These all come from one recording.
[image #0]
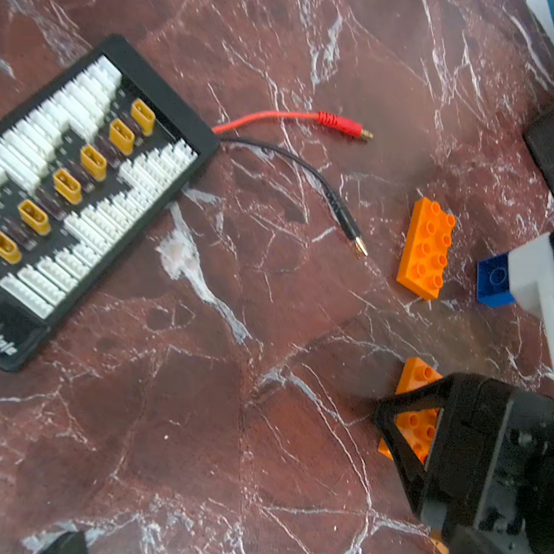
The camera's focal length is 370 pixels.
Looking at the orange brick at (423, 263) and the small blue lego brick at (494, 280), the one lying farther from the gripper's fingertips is the small blue lego brick.
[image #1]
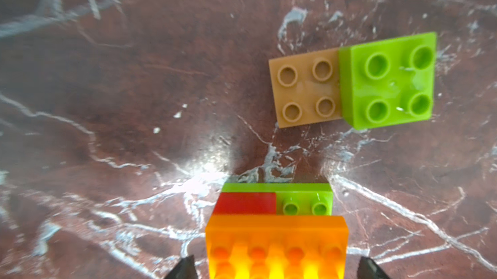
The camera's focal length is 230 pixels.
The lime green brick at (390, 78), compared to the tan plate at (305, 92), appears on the right side in the image.
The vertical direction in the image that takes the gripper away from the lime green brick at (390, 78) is down.
